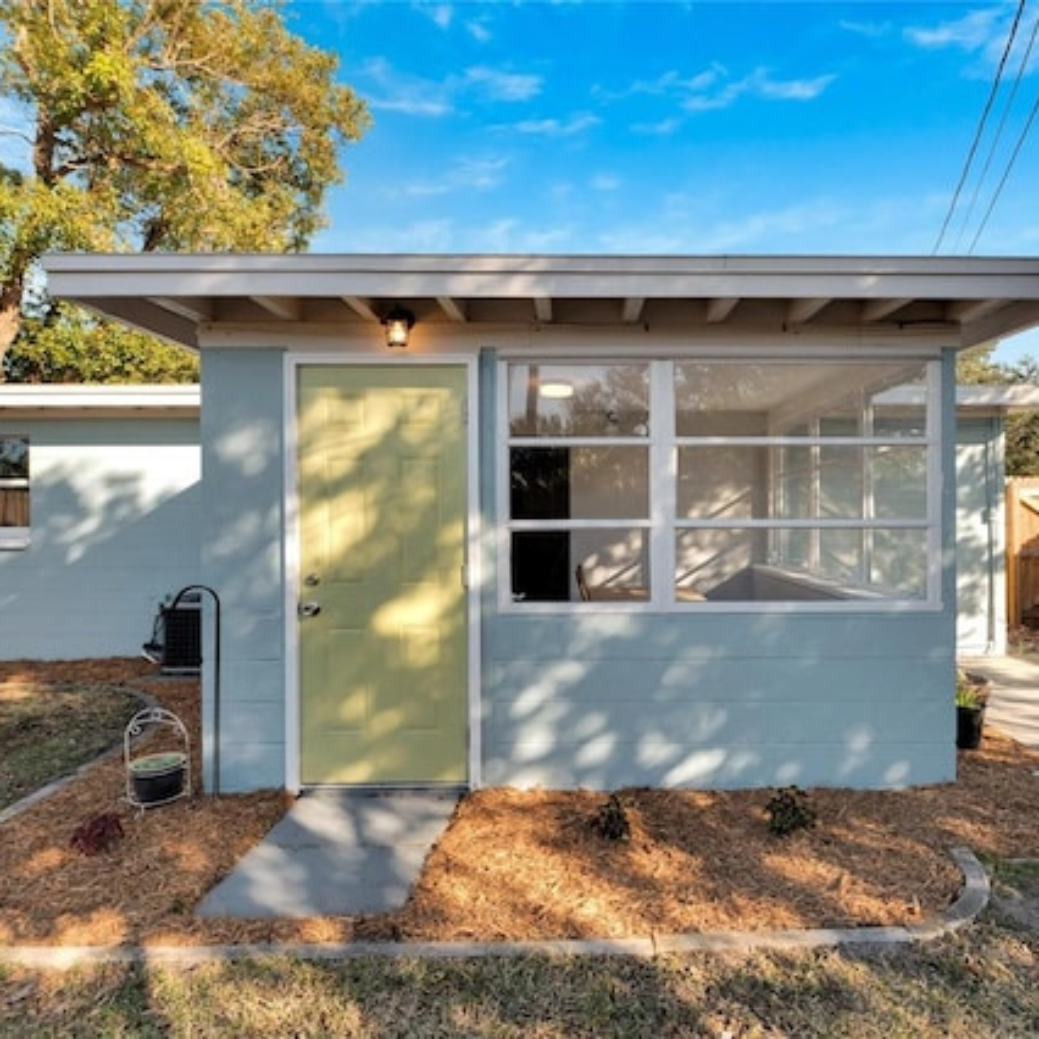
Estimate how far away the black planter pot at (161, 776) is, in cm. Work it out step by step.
Edge pixels: (127, 779), (188, 779)
Actual size ≈ 31.5 cm
Size in pixels = 188 − 127 = 61 px
Focal length ≈ 700 px
Distance = focal length × actual size / size in pixels = 700 × 31.5 / 61 = 361.5 cm
